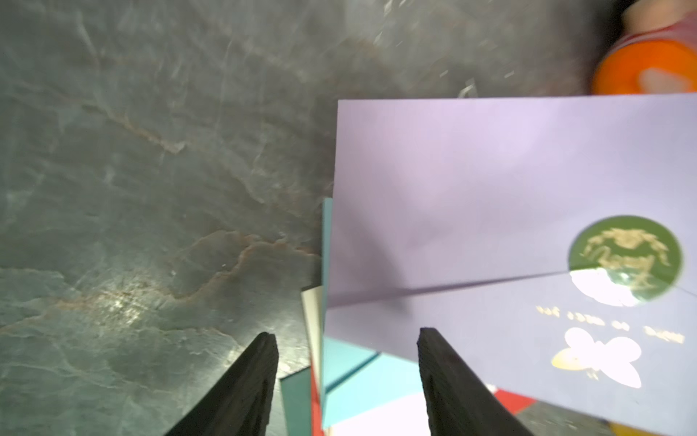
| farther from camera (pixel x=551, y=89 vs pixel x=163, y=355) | pixel x=551, y=89 |
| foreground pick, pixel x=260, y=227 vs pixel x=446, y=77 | pixel x=260, y=227 |
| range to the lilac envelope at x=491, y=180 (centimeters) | 12 |
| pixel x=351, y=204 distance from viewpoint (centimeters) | 14 |
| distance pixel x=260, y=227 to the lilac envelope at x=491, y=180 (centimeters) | 12 |
